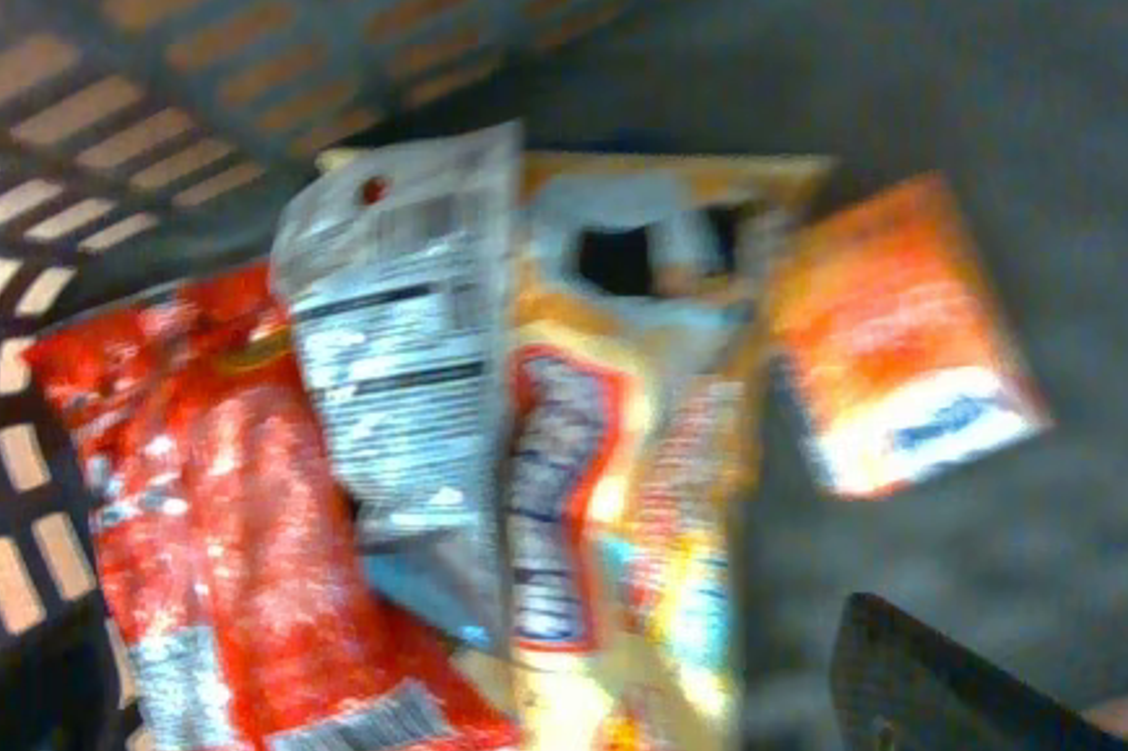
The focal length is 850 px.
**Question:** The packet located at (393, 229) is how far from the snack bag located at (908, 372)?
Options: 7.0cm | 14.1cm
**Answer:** 14.1cm

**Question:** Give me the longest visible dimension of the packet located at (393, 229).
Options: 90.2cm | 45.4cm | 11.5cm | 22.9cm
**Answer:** 11.5cm

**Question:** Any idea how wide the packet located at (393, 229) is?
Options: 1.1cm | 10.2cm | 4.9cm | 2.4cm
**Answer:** 4.9cm

